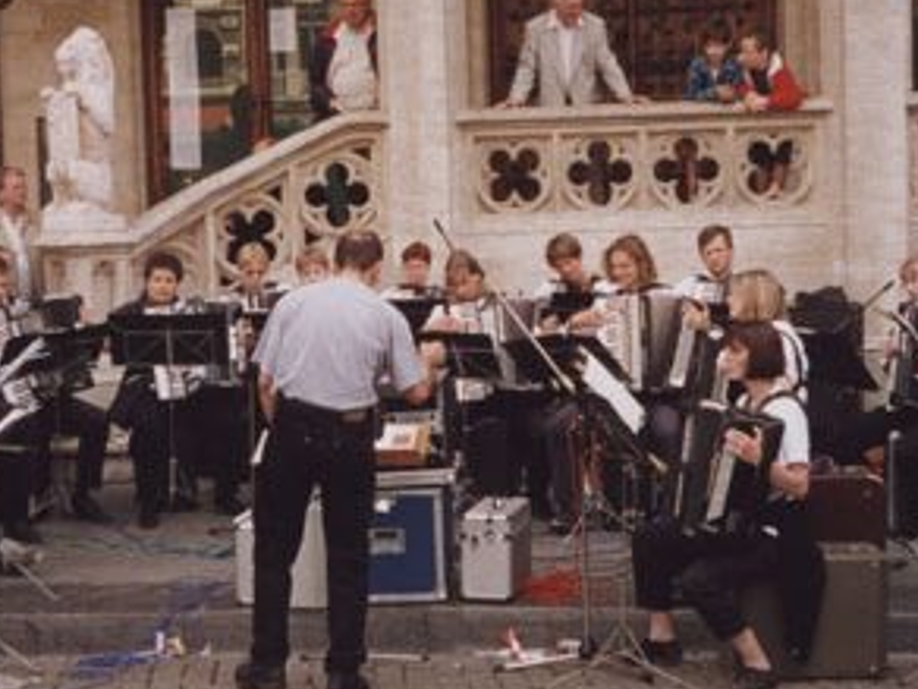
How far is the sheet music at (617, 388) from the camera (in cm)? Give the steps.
Edges: (584, 362), (645, 424)
Real size: about 38.8 cm
Apparent size = sqrt((645 - 584)^2 + (424 - 362)^2) = 87 px
Focal length: about 1940 px
Depth = focal length * real size / apparent size = 1940 * 38.8 / 87 = 865.2 cm
